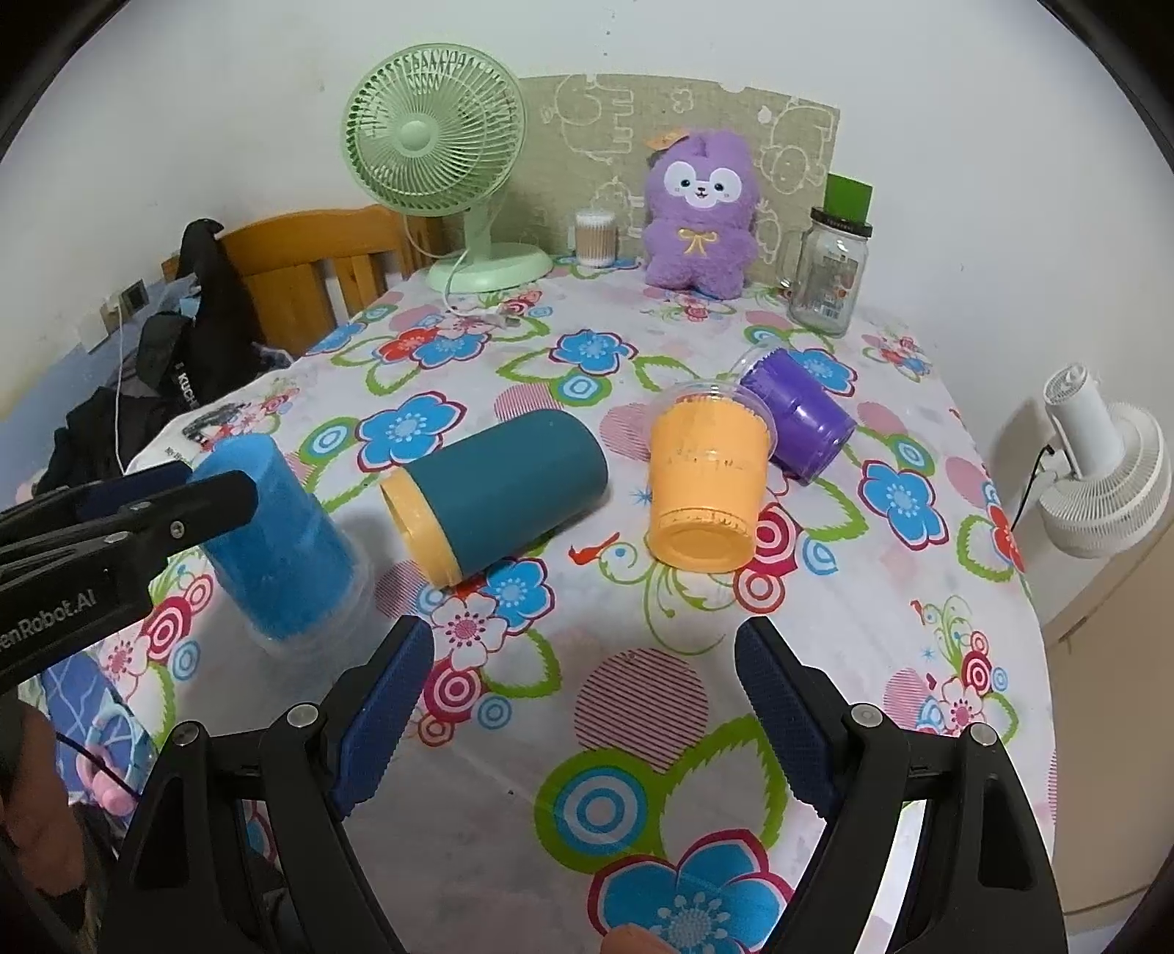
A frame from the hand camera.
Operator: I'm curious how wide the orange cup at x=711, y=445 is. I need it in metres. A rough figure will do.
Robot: 0.06 m.
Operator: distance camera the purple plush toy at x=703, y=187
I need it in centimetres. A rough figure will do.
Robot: 42 cm.
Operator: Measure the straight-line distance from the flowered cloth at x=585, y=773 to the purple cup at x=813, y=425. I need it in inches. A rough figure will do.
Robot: 9 in.
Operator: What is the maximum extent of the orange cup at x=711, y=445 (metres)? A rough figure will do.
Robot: 0.10 m.
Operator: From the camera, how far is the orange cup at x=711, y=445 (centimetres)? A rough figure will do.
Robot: 21 cm.
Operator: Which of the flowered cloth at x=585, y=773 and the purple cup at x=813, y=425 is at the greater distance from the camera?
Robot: The purple cup.
